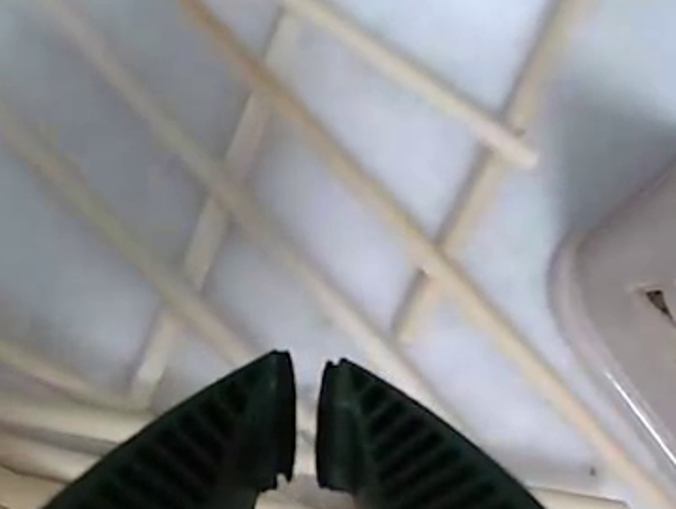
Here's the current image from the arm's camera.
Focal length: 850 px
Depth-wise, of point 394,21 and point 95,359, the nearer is point 95,359.
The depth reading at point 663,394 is 18 cm.
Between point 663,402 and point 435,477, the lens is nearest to point 435,477.
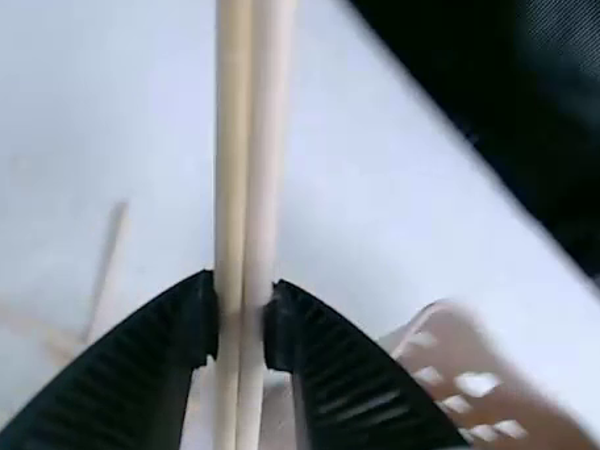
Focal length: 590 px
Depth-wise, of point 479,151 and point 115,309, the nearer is point 115,309.
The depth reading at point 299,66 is 43 cm.
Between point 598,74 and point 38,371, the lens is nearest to point 38,371.
